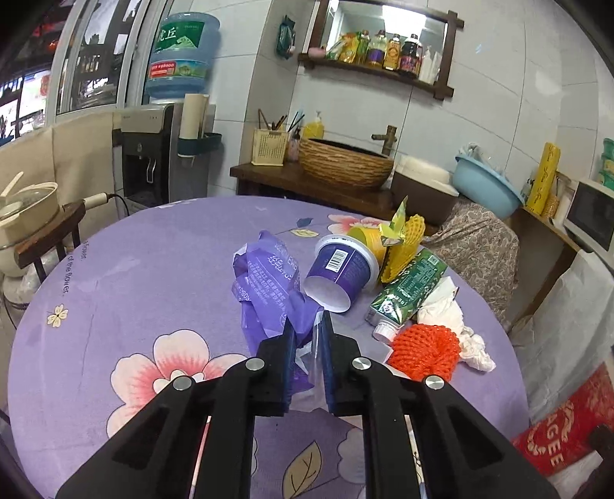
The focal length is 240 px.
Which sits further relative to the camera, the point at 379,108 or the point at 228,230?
the point at 379,108

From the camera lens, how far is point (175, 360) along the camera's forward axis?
190 mm

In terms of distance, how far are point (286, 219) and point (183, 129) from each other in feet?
1.869

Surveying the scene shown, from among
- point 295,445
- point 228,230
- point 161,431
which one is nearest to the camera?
point 161,431

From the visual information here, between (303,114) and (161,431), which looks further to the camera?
(303,114)

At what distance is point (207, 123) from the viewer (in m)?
0.836

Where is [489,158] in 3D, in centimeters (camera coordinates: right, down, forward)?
(69.6, -35.9, 65.8)

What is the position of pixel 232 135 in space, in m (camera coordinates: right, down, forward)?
(-0.307, -0.473, 0.864)

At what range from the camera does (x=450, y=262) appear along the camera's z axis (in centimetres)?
71.3

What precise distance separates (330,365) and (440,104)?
1.257 meters

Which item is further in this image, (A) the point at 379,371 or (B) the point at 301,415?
(B) the point at 301,415

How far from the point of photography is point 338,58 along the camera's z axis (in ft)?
2.774

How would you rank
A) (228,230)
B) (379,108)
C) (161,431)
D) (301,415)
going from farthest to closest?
(379,108)
(228,230)
(301,415)
(161,431)

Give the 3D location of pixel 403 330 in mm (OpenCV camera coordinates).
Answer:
(118, 98, 263)

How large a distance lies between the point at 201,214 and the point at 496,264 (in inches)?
36.39

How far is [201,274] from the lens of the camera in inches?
11.82

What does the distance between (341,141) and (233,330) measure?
1114mm

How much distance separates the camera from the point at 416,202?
0.683 metres

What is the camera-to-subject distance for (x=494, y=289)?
27.40 inches

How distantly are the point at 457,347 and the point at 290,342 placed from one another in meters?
0.218

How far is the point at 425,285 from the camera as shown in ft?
0.870

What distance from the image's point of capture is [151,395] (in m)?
0.150

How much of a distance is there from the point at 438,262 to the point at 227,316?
0.275m
